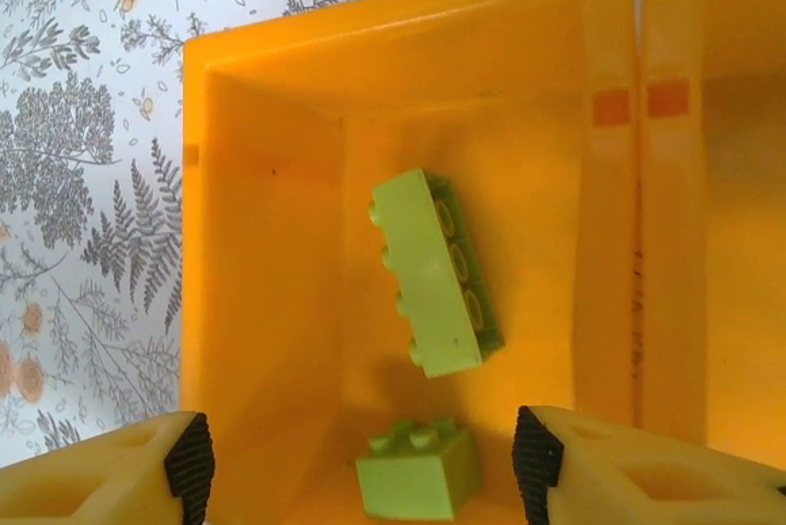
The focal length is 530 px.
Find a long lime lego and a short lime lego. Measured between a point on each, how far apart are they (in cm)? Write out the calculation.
Long lime lego: pixel (434, 273), depth ≈ 16.4 cm
Short lime lego: pixel (418, 474), depth ≈ 16.5 cm
Offset across the image ≈ 6.3 cm
Depth offset = 16.5 - 16.4 = 0.1 cm
Straight-line distance = √(offset across the image² + depth offset²) = √(6.3² + 0.1²) = 6.3 cm
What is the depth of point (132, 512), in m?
0.063
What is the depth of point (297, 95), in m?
0.179
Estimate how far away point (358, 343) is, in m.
0.214
